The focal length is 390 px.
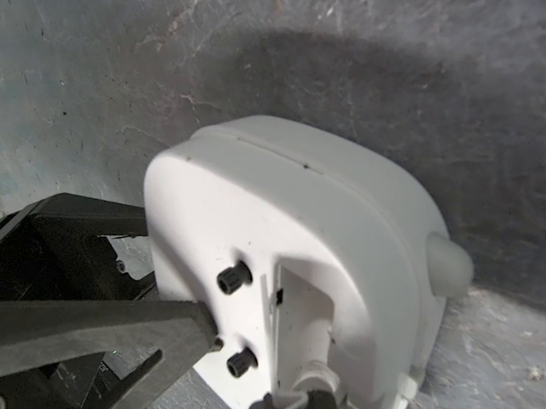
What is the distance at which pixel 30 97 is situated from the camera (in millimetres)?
290

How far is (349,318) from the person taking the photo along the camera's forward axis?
0.09 m

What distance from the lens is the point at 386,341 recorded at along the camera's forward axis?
0.09 m

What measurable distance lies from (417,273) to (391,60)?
0.05m

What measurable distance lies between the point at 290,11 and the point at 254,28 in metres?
0.02

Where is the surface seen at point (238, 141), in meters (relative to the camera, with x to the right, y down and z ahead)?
(-0.009, -0.016, 0.108)

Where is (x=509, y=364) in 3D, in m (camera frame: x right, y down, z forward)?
(0.064, 0.040, 0.102)

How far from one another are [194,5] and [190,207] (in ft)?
0.23

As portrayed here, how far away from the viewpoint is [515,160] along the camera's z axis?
0.08 meters

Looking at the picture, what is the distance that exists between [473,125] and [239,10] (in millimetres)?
78

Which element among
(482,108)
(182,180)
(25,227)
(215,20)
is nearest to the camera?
(482,108)

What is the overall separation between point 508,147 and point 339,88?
0.149ft

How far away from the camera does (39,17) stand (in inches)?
9.07

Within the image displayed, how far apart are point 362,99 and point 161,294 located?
0.10 meters

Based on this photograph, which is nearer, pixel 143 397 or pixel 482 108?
pixel 482 108

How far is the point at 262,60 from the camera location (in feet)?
0.41

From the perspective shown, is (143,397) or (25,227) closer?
(143,397)

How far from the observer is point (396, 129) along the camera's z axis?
0.10 m

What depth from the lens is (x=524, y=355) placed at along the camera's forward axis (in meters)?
0.10

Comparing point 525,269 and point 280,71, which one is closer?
point 525,269

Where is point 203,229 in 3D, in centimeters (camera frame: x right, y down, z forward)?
(-1.9, 0.6, 11.1)

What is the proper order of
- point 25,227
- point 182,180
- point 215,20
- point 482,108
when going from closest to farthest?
point 482,108
point 182,180
point 215,20
point 25,227

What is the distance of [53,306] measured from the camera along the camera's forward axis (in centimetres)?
11.7
